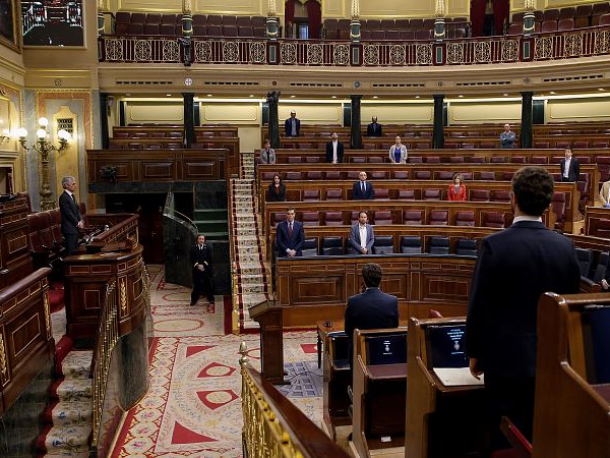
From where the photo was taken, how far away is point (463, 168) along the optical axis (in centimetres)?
1073

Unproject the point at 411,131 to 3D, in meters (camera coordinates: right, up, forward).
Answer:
(3.03, 2.77, 15.68)

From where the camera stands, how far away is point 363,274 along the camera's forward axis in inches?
167

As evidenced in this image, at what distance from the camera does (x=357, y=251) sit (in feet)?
26.0

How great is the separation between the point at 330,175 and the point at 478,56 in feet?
19.1

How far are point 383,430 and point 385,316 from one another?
2.81ft

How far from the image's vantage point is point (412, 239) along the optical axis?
8358 millimetres

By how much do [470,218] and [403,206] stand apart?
108 cm

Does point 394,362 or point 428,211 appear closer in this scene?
point 394,362

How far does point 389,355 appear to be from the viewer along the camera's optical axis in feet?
12.1

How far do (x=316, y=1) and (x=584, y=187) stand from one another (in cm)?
1001

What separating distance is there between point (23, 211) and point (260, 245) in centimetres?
441

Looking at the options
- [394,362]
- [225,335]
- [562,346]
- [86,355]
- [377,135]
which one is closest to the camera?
[562,346]

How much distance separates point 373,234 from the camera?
815 centimetres

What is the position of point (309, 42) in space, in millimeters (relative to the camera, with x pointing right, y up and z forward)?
(123, 4751, 14126)

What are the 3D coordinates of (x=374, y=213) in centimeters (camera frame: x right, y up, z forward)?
(114, 26, 898)

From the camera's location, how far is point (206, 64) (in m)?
13.8

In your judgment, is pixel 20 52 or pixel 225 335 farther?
pixel 20 52

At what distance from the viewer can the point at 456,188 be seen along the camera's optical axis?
29.9ft

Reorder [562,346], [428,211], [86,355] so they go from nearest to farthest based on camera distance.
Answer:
[562,346] < [86,355] < [428,211]

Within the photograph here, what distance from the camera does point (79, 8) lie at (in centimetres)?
1293

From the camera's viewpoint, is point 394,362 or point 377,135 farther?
point 377,135

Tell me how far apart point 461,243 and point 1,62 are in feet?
31.3
